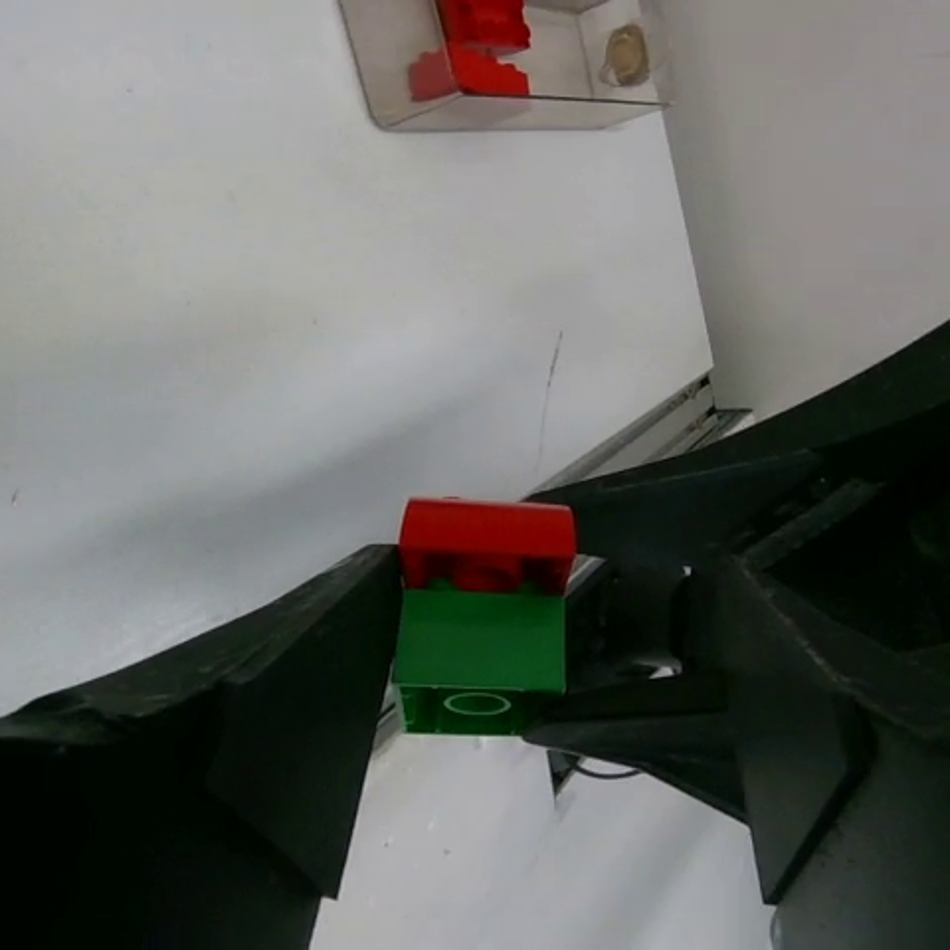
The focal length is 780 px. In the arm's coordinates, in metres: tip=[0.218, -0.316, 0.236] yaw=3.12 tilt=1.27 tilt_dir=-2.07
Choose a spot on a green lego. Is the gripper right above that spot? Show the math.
Green lego: at (477, 654)
Spot straight below the gripper: (543, 569)
Offset right in the picture ≈ -0.010 m
Offset up in the picture ≈ -0.016 m
Picture right, in the arm's axes = (cos(yaw), sin(yaw)) = (cos(3.12), sin(3.12)) = (-1.000, 0.022)
Picture up, in the arm's axes = (-sin(yaw), cos(yaw)) = (-0.022, -1.000)
Move = offset right × picture right + offset up × picture up = -0.010 × (-1.000, 0.022) + (-0.016) × (-0.022, -1.000) = (0.010, 0.016) m
Goal = tip + move = (0.218, -0.316) + (0.010, 0.016) = (0.228, -0.300) m
Length of the move = √(0.010² + 0.016²) = 0.019 m
Lined up (within 0.02 m)? 0.019 < 0.02, so yes
